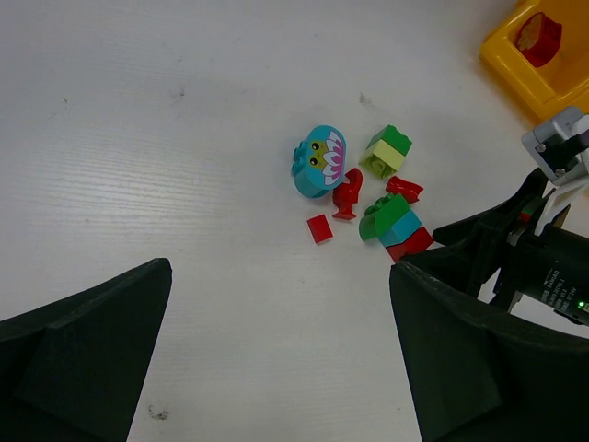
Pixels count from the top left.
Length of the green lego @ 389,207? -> It's 5.4cm long.
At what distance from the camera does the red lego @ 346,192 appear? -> I'd estimate 34.2cm.
